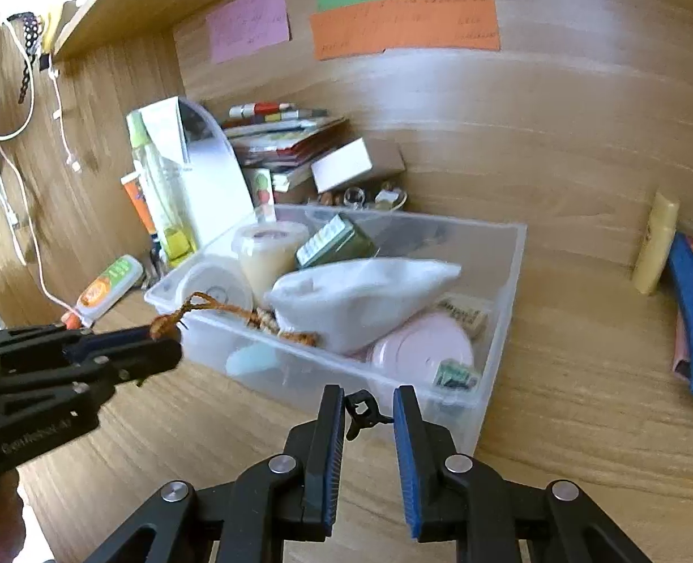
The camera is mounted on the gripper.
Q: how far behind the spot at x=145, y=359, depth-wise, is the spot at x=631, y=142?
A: ~7.5 centimetres
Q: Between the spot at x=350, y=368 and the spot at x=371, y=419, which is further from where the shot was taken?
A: The spot at x=350, y=368
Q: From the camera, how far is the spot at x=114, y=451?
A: ~21.1 centimetres
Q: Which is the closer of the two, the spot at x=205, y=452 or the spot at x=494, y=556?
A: The spot at x=494, y=556
